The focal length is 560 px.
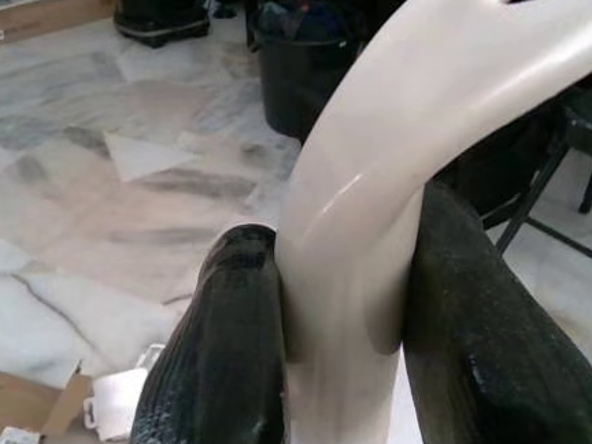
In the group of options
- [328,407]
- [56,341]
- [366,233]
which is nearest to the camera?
[366,233]

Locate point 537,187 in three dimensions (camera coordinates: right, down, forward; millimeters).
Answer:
(405, -57, 945)

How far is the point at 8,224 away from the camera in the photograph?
1.15 meters

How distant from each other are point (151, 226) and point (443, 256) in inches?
43.99

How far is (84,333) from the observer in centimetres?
93.5

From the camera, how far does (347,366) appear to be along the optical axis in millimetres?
84

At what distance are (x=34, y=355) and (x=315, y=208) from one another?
967 millimetres

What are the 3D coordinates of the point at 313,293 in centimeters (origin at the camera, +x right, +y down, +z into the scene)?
(0.2, 1.0, 7.5)

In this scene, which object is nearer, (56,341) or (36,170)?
(56,341)

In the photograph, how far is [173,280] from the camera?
1028 millimetres

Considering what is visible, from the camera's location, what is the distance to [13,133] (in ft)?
4.66

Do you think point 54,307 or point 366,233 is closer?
point 366,233

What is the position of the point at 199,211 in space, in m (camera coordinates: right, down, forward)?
(-0.205, -0.020, 1.176)

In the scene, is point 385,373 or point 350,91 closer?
point 350,91

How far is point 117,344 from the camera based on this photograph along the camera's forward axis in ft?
3.01

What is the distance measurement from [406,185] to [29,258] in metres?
1.14

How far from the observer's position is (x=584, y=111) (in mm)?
825

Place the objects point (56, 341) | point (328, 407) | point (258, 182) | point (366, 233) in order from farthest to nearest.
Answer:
1. point (258, 182)
2. point (56, 341)
3. point (328, 407)
4. point (366, 233)

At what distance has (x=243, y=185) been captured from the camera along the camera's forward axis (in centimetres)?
124.6

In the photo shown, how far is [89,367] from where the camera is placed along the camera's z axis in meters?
0.88

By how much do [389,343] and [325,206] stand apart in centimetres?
2.9

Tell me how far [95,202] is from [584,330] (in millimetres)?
999

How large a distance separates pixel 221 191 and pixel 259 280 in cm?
117.5
